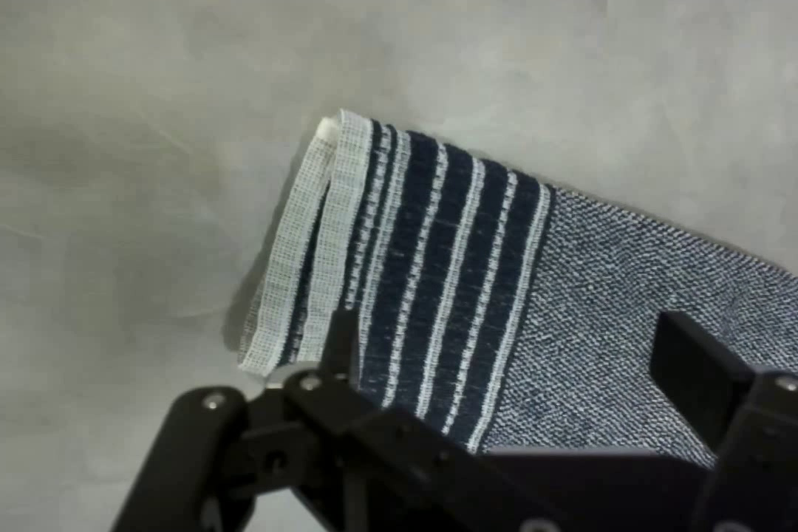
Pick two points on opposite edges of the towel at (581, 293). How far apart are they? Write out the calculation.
Real size ≈ 13.6 cm
Endpoints: (528, 446), (613, 205)
Apparent size = √((613 − 528)² + (446 − 205)²) = 256 px
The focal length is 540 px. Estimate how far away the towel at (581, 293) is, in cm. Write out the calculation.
Depth = focal length × real size / apparent size = 540 × 13.6 / 256 = 28.7 cm
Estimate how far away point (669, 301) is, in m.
0.304
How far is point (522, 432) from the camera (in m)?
0.292
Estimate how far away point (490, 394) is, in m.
0.280
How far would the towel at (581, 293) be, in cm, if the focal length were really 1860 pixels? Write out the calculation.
Depth = focal length × real size / apparent size = 1860 × 13.6 / 256 = 98.8 cm
